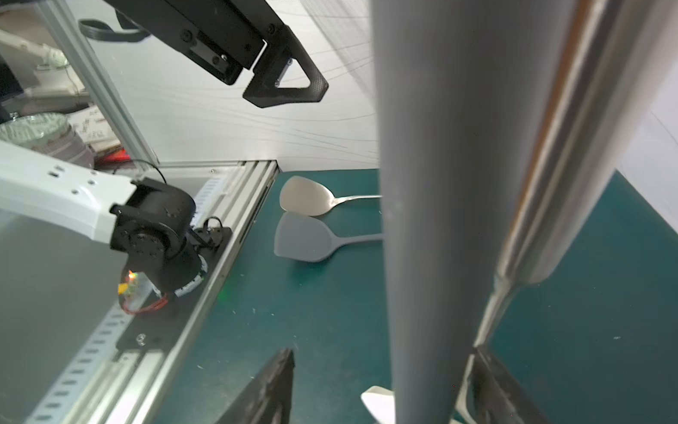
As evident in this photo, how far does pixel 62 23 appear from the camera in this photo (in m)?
0.566

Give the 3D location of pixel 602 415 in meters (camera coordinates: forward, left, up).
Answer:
(0.279, -0.279, -0.201)

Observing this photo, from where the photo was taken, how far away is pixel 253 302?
44.7 centimetres

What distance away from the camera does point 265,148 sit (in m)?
0.683

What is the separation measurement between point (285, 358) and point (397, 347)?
0.123 ft

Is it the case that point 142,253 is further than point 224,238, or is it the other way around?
point 224,238

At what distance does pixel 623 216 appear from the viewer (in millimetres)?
456

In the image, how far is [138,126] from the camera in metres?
0.703

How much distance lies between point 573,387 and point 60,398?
0.584m

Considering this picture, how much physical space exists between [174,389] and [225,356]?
58mm

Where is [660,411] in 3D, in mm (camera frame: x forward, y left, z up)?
(270, -340, -198)

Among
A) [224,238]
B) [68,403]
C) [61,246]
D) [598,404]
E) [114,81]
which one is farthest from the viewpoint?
[114,81]

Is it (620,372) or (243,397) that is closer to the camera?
(243,397)

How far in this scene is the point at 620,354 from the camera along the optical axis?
31.3 cm

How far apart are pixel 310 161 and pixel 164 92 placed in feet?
1.044

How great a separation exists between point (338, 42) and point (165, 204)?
38.1 centimetres

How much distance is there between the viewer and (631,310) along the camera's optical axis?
13.57 inches

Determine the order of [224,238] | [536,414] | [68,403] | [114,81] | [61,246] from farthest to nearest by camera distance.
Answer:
[114,81] → [61,246] → [224,238] → [68,403] → [536,414]

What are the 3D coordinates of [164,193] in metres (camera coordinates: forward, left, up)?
(0.402, 0.216, 0.024)

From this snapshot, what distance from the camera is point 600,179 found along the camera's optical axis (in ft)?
0.187

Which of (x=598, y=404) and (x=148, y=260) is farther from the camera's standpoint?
(x=148, y=260)

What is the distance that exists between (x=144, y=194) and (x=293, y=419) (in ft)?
0.980

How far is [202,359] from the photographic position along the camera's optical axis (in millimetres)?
399
